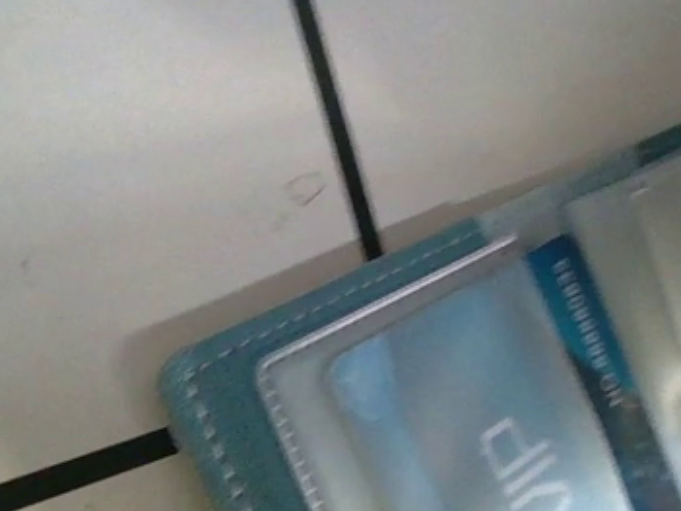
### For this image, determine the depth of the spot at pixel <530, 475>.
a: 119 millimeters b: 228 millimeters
a

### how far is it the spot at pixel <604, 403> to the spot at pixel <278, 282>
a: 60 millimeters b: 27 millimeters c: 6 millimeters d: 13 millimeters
a

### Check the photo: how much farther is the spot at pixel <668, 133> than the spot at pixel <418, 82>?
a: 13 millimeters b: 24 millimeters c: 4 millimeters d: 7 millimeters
b

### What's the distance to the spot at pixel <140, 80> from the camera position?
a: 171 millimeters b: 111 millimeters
b

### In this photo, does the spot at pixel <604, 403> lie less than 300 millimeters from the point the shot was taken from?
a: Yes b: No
a

